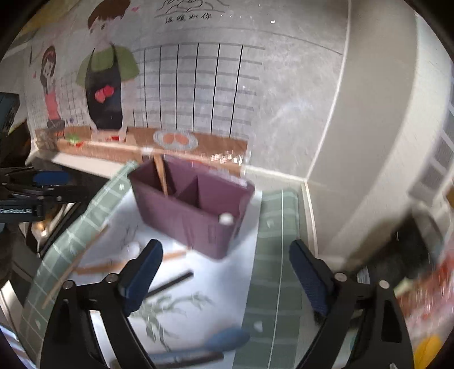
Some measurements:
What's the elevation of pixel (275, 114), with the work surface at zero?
Its height is 18.3 centimeters.
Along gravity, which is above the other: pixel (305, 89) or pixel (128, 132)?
Pixel (305, 89) is higher.
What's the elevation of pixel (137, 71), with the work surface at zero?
Its height is 25.3 centimeters.
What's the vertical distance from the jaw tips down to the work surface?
I'd estimate 15.3 centimeters.
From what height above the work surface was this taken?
It's 26.7 centimeters up.
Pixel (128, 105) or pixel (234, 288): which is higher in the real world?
Pixel (128, 105) is higher.
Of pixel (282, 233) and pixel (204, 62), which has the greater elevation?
It's pixel (204, 62).
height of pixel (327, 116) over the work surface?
Its height is 21.0 centimeters.
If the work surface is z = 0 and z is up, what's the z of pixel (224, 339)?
Its height is 0.0 centimeters.
